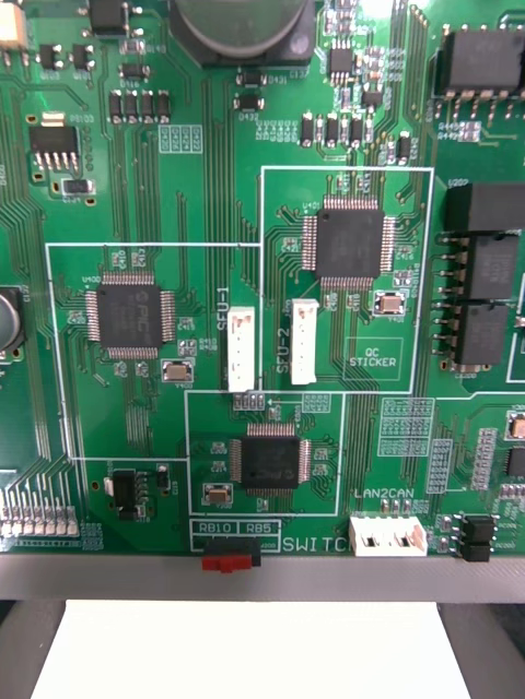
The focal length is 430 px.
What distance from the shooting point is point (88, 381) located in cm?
7.0

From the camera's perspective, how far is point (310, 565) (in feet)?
0.263

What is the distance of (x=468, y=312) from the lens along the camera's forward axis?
6.3 centimetres

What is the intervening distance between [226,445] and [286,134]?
0.161ft

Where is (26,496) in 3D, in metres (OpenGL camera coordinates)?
(-0.041, -0.026, -0.076)

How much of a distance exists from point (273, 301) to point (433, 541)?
0.176 ft

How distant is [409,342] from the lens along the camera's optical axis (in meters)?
0.068

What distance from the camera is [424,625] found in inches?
10.20

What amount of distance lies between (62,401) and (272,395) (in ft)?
0.114

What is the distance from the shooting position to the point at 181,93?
0.059 meters

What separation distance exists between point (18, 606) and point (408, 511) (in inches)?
2.95

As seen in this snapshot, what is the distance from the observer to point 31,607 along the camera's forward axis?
0.082 metres

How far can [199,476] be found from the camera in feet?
0.246

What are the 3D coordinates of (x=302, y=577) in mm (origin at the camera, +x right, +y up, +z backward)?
(9, -43, -81)

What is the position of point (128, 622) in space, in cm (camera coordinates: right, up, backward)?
(-8.0, -17.0, -26.6)

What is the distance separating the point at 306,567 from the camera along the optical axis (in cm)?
8.0

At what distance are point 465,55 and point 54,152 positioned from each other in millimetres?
57

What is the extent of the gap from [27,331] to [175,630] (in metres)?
0.267
